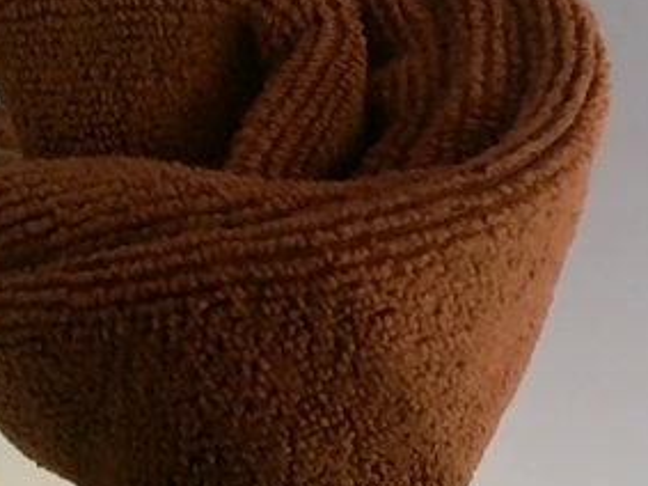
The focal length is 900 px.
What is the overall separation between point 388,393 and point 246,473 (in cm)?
1.4

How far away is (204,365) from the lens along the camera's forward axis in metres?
0.073

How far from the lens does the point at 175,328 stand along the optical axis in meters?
0.073

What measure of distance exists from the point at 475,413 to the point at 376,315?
1.8 centimetres

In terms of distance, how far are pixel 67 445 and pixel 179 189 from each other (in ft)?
0.083

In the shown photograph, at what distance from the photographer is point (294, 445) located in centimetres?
7.6

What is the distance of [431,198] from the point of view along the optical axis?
2.95 inches

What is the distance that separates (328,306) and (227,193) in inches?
0.51

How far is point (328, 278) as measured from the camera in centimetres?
7.2

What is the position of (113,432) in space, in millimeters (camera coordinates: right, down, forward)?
(-18, 16, 77)

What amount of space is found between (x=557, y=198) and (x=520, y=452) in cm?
23.1

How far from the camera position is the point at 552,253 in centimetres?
8.3

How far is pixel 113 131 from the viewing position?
8.7 centimetres

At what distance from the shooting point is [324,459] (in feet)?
0.253

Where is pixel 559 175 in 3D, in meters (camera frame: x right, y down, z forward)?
(0.021, -0.006, 0.079)

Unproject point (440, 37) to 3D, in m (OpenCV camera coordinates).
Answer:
(0.012, -0.020, 0.088)

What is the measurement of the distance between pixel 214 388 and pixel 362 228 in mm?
18

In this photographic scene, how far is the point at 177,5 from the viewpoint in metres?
0.083
